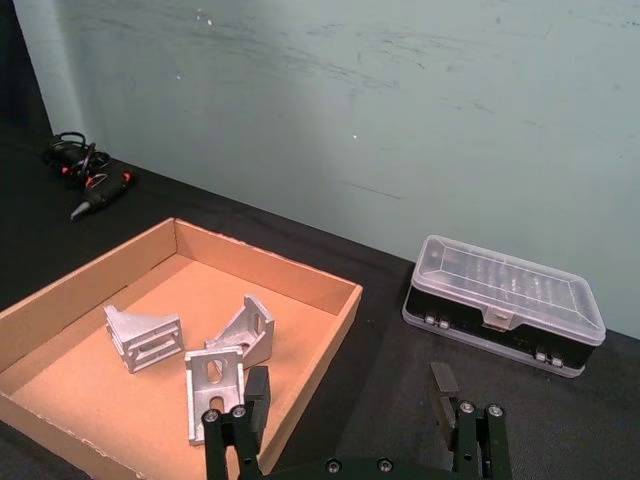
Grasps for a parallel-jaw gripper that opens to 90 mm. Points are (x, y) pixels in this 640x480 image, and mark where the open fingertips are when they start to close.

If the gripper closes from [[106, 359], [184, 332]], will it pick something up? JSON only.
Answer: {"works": true}

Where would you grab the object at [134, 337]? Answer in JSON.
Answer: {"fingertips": [[86, 333], [197, 361]]}

